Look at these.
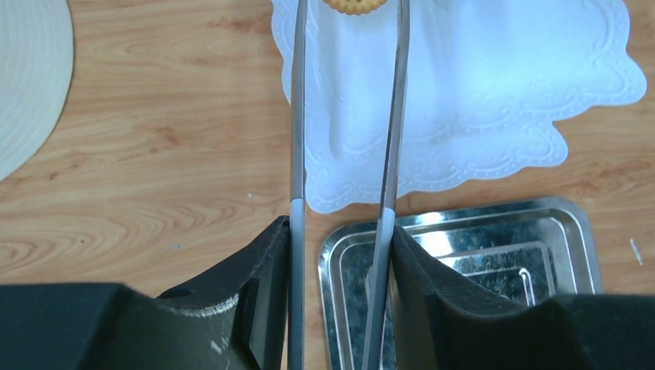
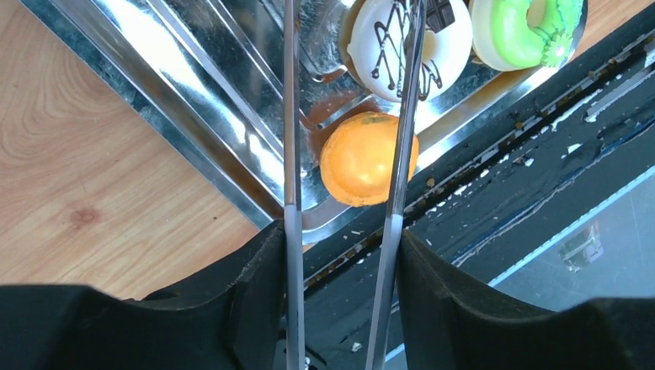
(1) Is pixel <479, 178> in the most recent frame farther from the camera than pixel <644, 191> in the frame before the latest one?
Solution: No
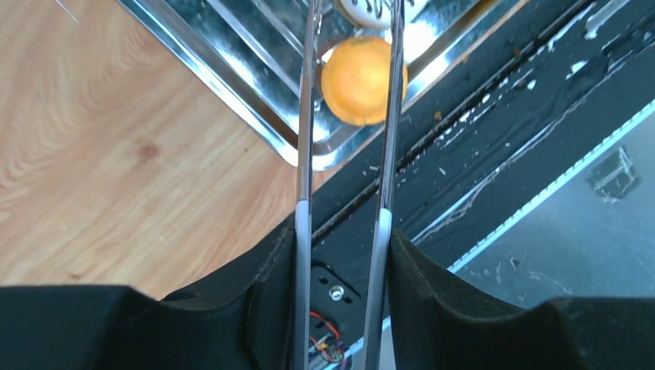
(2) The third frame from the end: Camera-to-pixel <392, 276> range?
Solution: 8.9 centimetres
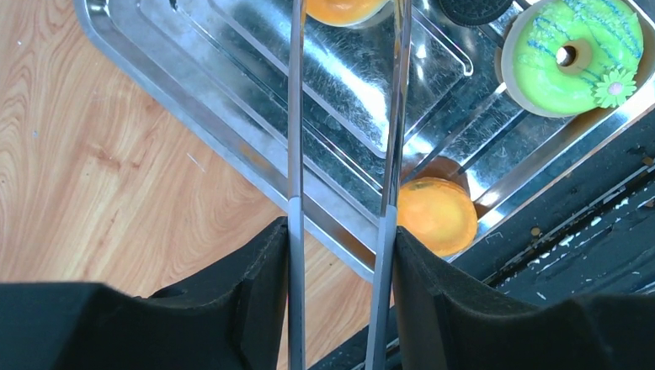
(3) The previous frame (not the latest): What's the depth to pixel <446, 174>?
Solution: 32.4 centimetres
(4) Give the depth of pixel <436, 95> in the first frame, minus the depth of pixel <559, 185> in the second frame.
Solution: -8.9 centimetres
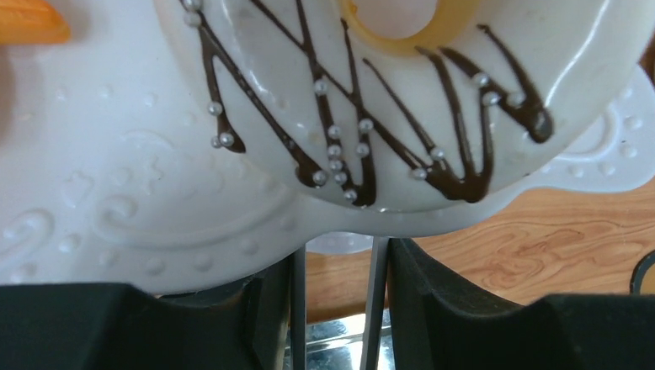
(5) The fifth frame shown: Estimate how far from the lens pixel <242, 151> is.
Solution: 6.6 centimetres
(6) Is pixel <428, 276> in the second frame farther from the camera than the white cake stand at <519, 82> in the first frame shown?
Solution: No
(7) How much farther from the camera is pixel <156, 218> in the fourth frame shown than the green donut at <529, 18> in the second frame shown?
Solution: 15.3 centimetres
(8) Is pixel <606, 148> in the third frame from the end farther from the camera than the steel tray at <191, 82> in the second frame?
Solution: Yes
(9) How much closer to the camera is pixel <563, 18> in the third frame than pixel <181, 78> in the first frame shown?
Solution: 6.6 centimetres
